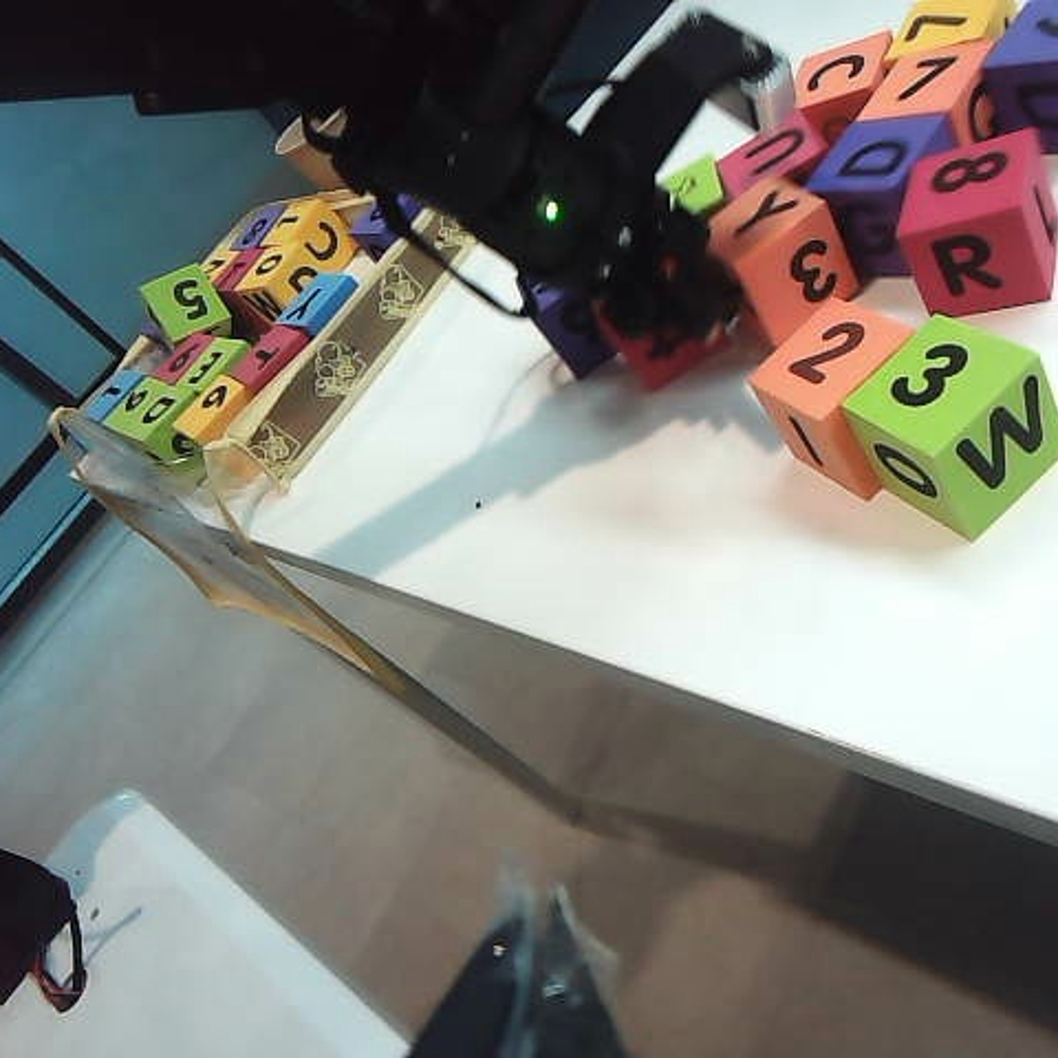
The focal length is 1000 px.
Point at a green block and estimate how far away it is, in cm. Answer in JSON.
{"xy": [953, 422], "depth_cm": 33.7}
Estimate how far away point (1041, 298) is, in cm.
41.7
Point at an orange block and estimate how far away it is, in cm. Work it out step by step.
Position in the image: (836, 364)
Edges: (808, 463), (840, 301)
Size in pixels = sqrt((840 - 808)**2 + (463 - 301)**2) = 165 px
Physical size ~ 6.6 cm
Depth = focal length * physical size / size in pixels = 1000 * 6.6 / 165 = 40.0 cm
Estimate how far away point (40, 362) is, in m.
2.58
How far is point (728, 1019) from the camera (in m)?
1.04
